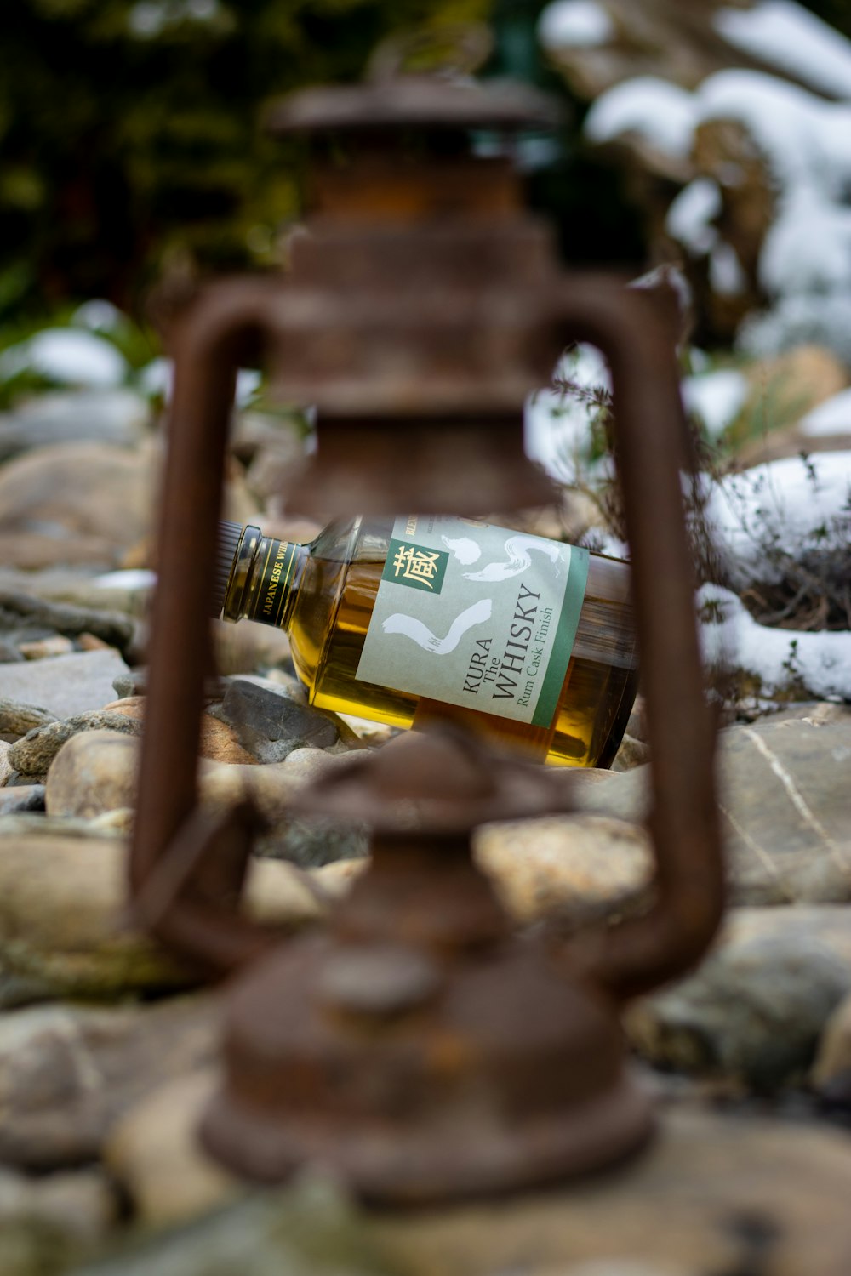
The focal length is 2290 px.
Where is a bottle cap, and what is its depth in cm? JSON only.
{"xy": [225, 561], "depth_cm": 89.3}
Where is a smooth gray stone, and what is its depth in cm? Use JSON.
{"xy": [59, 734], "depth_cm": 94.9}
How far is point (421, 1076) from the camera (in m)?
0.59
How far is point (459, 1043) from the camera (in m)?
0.59
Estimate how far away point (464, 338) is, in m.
0.60
